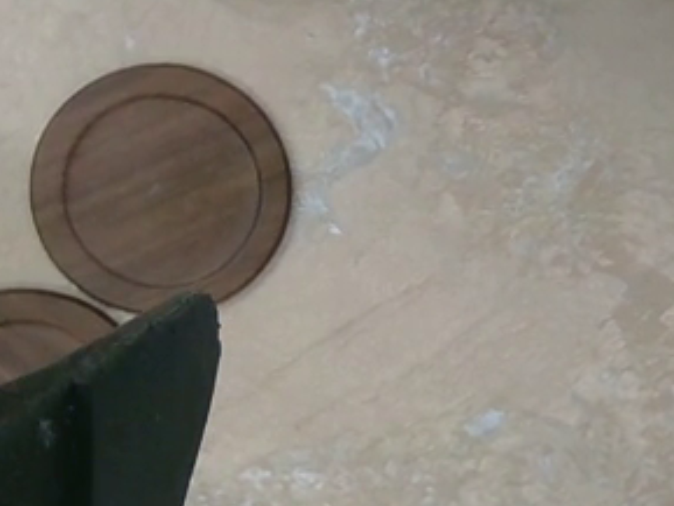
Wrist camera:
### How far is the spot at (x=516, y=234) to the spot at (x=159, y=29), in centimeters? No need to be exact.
roughly 15 cm

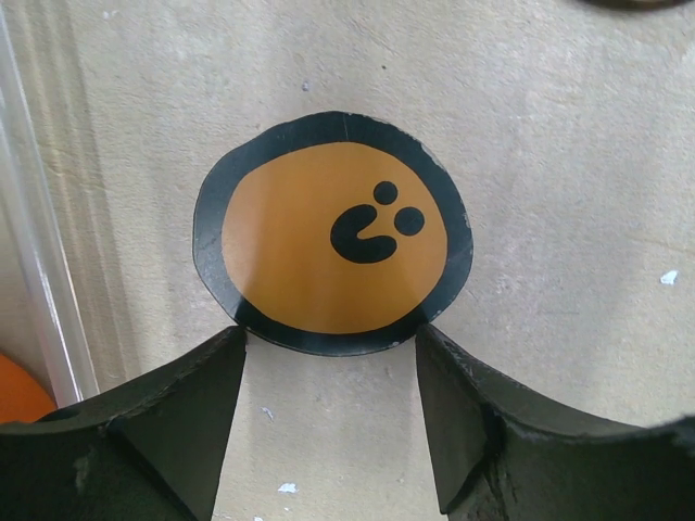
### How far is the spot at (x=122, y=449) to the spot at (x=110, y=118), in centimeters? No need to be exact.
roughly 10 cm

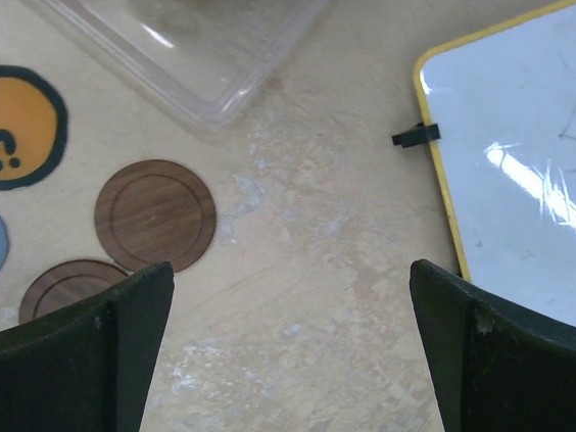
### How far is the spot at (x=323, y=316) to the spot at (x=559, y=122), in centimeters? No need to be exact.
roughly 25 cm

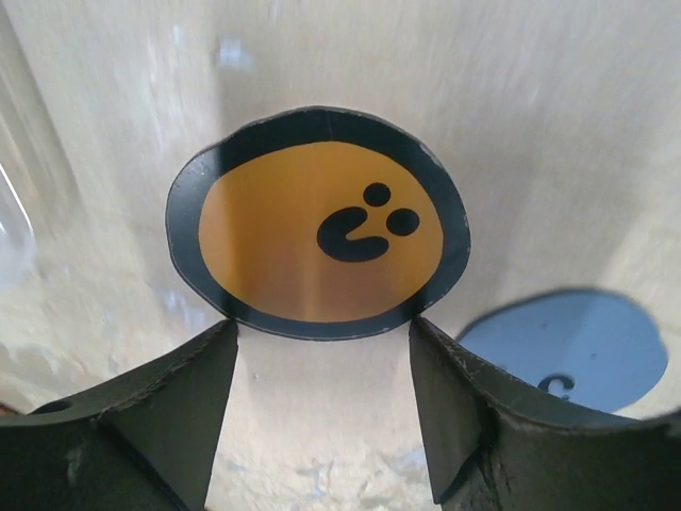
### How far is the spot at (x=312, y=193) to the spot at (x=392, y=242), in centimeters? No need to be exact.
roughly 3 cm

